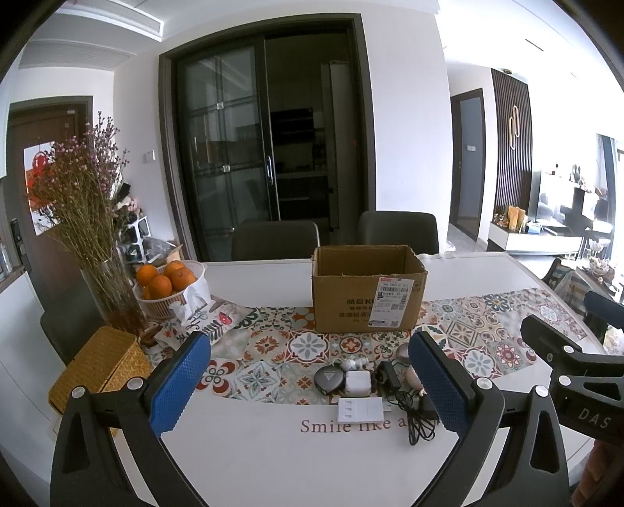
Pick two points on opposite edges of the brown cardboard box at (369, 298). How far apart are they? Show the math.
Physical size ≈ 20.9 cm
Edge pixels: (369, 245), (369, 332)
Apparent size = 332 − 245 = 87 px
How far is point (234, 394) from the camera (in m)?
0.391
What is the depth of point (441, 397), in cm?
7.2
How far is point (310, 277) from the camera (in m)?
0.771
